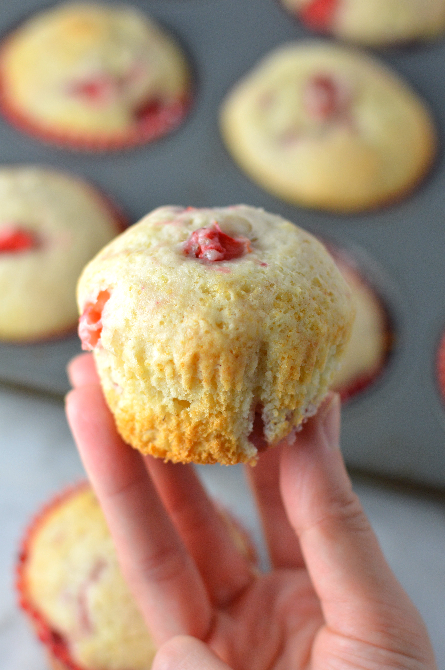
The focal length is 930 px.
Input: What's the straight distance from the surface at (378, 444) over to the muffin at pixel (212, 329)? I need it in centimeters. Return JSON.
Output: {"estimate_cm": 13.3}
Input: How far away does the blurred muffin in background at pixel (328, 129) sit from the point where this was shot? I need it in centimeters. Return JSON.
Output: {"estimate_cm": 35.8}
Input: Are the camera and the surface at (146, 3) separated by more than 60cm? Return JSON.
Output: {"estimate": false}
Input: Let me know whether the muffin at pixel (212, 329) is farther from the camera than 24cm. Return JSON.
Output: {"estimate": false}
Input: Please determine how far apart the surface at (146, 3) and the blurred muffin in background at pixel (328, 129) are. I need it in centimeters. Return JSON.
Output: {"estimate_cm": 11.2}
